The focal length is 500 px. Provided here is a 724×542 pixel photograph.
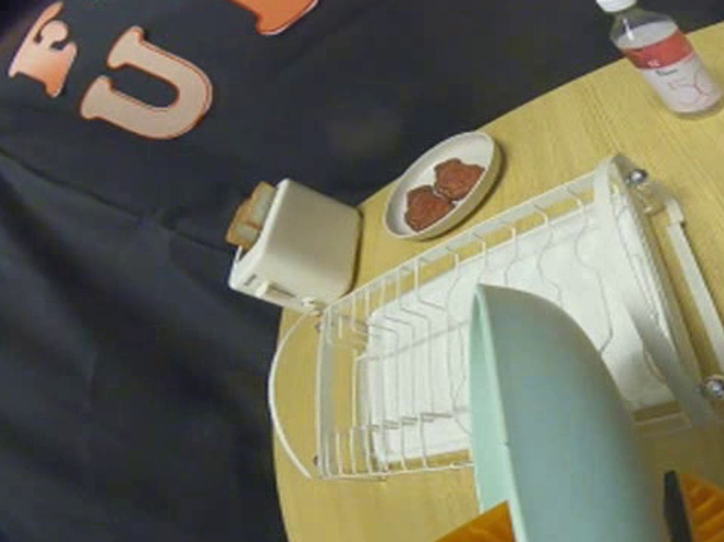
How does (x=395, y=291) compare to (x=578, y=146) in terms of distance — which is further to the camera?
(x=395, y=291)

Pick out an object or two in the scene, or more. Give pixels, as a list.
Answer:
- wire dish rack (412,352)

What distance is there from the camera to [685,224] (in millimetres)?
350

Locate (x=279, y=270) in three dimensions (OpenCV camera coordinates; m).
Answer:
(-0.115, -0.003, 0.683)

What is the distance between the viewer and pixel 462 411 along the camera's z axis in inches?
17.99

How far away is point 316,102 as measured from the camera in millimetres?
792

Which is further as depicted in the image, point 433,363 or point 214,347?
point 214,347

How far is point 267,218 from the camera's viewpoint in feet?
2.354

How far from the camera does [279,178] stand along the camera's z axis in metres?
0.968

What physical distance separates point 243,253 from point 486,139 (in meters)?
0.396

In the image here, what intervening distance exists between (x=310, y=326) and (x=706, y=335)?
24.61 inches

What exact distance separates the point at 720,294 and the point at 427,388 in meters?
0.316

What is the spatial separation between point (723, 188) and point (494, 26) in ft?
1.450

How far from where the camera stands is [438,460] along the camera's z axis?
1.522ft

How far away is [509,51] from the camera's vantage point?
0.640 metres

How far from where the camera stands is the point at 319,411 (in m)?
0.570

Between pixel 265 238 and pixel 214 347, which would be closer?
pixel 265 238

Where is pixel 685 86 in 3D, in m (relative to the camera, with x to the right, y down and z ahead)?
(0.264, -0.203, 0.353)
